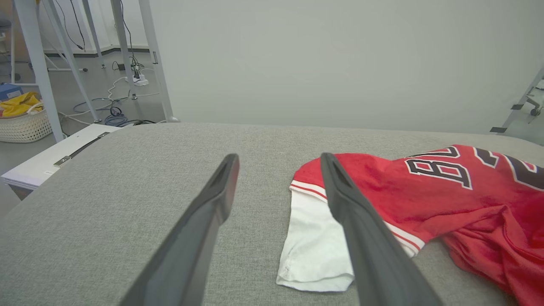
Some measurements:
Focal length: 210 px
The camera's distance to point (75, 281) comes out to 184mm.
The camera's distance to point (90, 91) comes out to 1536mm.
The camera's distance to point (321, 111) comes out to 692mm.
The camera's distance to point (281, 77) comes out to 632mm.
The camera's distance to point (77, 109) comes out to 1264mm.
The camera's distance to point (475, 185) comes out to 221mm.
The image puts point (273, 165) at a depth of 329mm.
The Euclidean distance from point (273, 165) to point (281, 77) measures 388mm.
